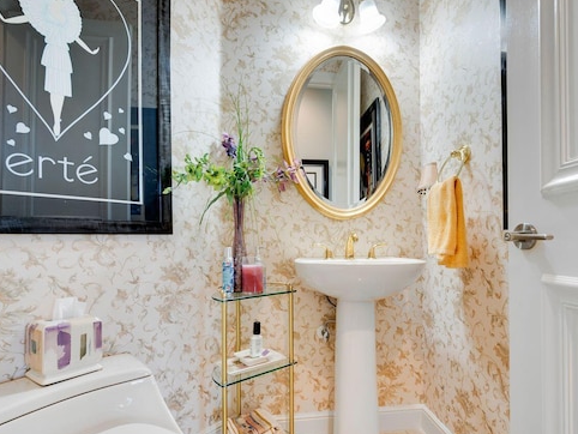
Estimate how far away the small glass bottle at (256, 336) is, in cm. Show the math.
Edges: (256, 320), (256, 357)
True size ≈ 15.5 cm
Size in pixels = 357 - 320 = 37 px
Focal length ≈ 320 px
Distance = focal length · true size / size in pixels = 320 · 15.5 / 37 = 134.1 cm
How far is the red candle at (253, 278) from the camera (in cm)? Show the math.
Edges: (253, 263), (253, 293)
True size ≈ 12.3 cm
Size in pixels = 293 - 263 = 30 px
Distance = focal length · true size / size in pixels = 320 · 12.3 / 30 = 131.2 cm
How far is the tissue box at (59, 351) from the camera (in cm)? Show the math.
Edges: (25, 351), (102, 351)
True size ≈ 20.4 cm
Size in pixels = 102 - 25 = 77 px
Distance = focal length · true size / size in pixels = 320 · 20.4 / 77 = 84.8 cm
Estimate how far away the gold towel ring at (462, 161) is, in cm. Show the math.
Edges: (467, 145), (439, 181)
True size ≈ 18.3 cm
Size in pixels = √((467 - 439)² + (181 - 145)²) = 46 px
Distance = focal length · true size / size in pixels = 320 · 18.3 / 46 = 127.3 cm
